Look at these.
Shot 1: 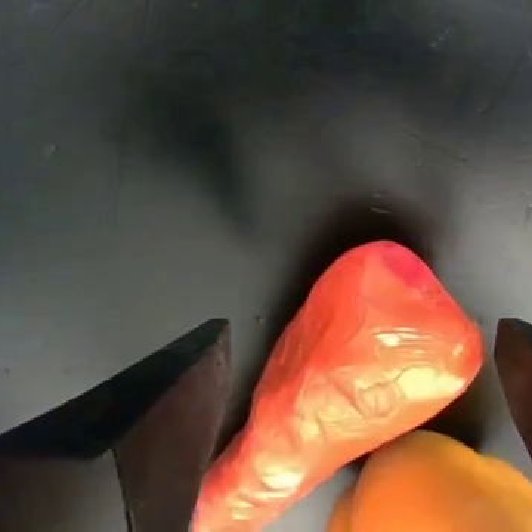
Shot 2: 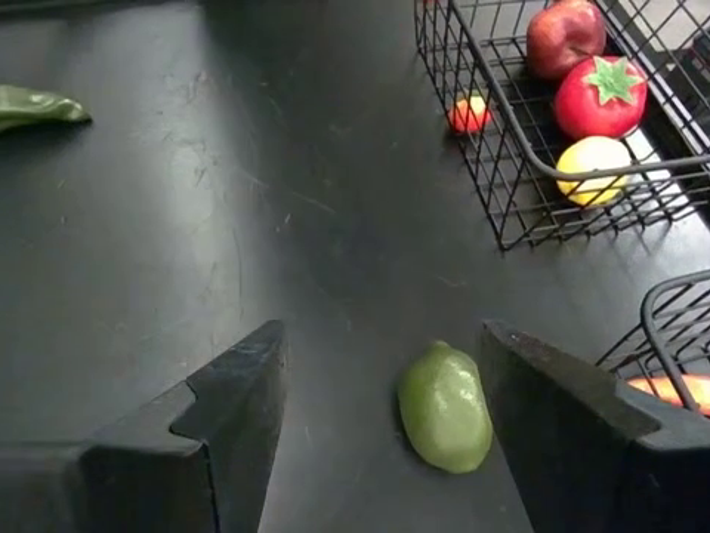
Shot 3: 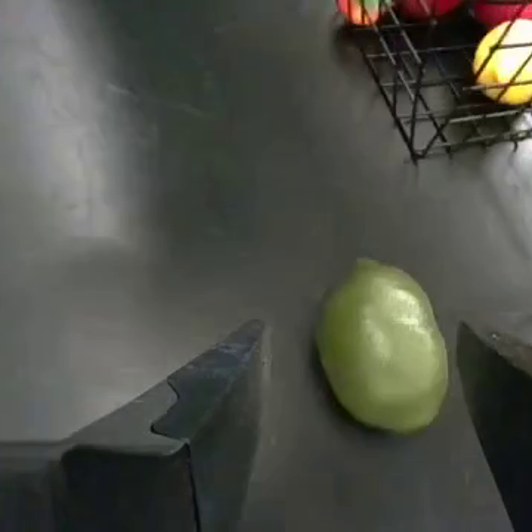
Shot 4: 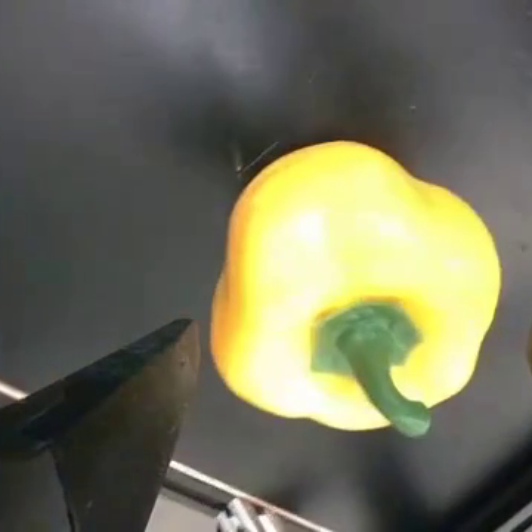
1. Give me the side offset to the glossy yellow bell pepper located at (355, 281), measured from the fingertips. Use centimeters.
Left by 0.5 centimeters.
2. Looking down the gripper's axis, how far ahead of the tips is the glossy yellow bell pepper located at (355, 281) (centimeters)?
0.5 centimeters.
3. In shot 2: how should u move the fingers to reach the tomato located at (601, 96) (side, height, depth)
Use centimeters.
Right by 18.7 centimeters, then up by 4.6 centimeters, then forward by 30.3 centimeters.
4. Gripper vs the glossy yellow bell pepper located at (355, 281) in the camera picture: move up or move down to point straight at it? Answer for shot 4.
Up.
